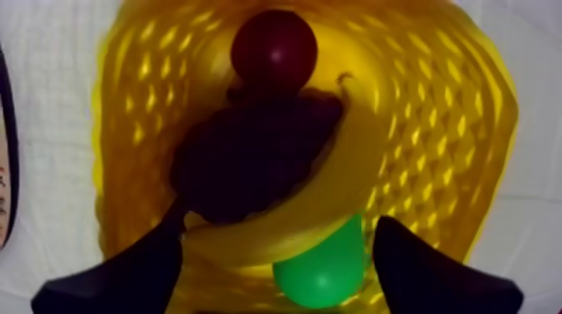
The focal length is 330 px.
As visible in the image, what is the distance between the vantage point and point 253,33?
155 mm

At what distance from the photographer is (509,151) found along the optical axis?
0.419 ft

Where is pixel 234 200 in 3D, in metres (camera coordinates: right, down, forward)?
(-0.030, 0.022, 0.172)

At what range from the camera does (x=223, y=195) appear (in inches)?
6.74

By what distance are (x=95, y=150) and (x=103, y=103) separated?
1.7 centimetres

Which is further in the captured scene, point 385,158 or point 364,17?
point 385,158

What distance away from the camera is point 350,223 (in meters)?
0.203

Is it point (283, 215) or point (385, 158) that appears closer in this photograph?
point (283, 215)

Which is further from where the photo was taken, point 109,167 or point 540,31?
point 540,31

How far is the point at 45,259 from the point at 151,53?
0.741 feet

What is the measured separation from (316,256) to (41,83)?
219mm

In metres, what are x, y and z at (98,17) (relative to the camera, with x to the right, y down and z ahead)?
(-0.122, -0.090, 0.166)

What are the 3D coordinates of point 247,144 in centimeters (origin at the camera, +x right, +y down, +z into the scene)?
(-2.2, -0.7, 16.7)

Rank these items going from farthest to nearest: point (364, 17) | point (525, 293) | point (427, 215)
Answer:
point (525, 293), point (427, 215), point (364, 17)

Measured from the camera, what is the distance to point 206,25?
15.2 cm

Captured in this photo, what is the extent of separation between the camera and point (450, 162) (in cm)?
16.9

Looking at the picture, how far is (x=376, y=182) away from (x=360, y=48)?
9.4 centimetres

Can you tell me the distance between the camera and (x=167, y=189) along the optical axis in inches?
6.90

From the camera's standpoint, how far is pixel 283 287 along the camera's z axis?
0.193 meters

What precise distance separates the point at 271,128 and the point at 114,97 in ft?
0.280

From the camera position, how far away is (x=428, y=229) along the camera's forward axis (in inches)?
7.10

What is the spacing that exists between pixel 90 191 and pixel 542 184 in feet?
1.401

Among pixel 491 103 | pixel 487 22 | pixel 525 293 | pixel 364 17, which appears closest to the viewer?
pixel 491 103
